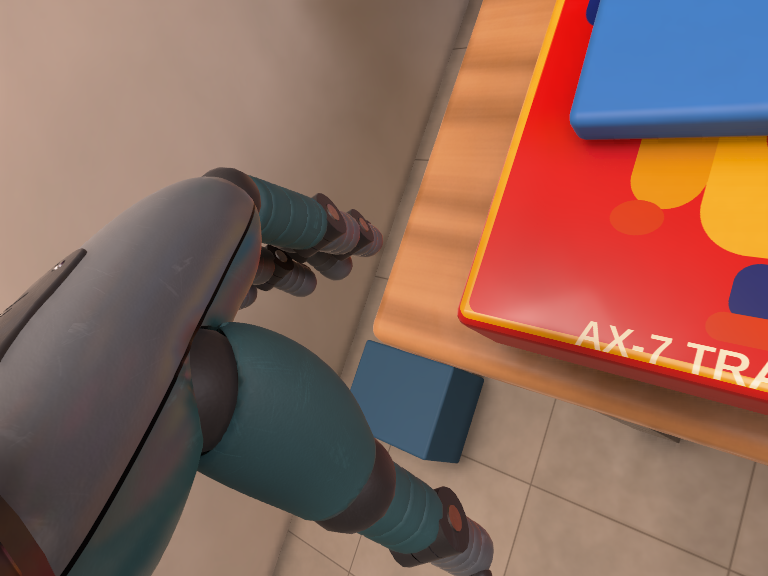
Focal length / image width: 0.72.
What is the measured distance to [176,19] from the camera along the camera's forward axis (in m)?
0.897

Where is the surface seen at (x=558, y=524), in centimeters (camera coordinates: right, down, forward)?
(30.8, 41.8, 98.5)

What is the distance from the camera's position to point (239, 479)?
10.1cm

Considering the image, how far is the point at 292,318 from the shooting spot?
1206mm

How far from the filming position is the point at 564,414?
3.393 ft

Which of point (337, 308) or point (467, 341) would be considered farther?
point (337, 308)

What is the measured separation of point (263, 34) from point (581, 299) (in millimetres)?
948

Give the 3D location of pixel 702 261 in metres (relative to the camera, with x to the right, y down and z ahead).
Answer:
(0.138, -0.011, 0.241)

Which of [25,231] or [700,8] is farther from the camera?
[25,231]

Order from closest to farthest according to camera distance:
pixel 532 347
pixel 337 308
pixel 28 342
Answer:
pixel 28 342 → pixel 532 347 → pixel 337 308

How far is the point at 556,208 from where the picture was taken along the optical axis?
28.8 centimetres

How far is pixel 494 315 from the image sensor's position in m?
0.290

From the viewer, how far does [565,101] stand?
0.996ft

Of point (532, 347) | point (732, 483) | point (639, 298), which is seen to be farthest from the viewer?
point (732, 483)

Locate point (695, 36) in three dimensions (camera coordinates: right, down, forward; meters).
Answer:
(0.139, -0.113, 0.250)

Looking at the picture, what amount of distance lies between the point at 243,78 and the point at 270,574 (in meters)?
1.084

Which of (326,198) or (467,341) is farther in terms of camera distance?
(467,341)

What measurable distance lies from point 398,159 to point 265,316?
0.525m

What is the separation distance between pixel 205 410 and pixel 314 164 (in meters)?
1.125

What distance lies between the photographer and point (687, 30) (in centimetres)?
25.3

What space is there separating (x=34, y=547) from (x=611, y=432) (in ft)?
3.415

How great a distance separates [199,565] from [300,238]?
117.8cm

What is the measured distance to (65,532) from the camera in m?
0.067
